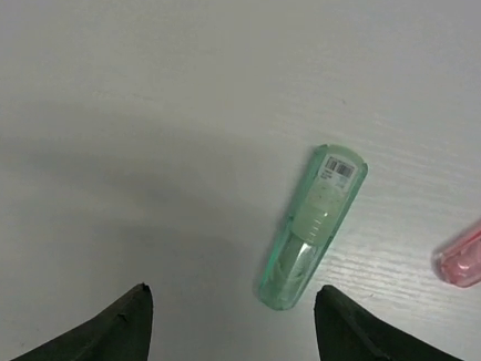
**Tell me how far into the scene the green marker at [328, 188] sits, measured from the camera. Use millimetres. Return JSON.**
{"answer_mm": 210}

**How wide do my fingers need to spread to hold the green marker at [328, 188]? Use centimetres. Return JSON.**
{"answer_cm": 2.4}

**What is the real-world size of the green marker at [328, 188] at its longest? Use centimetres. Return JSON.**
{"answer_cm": 8.5}

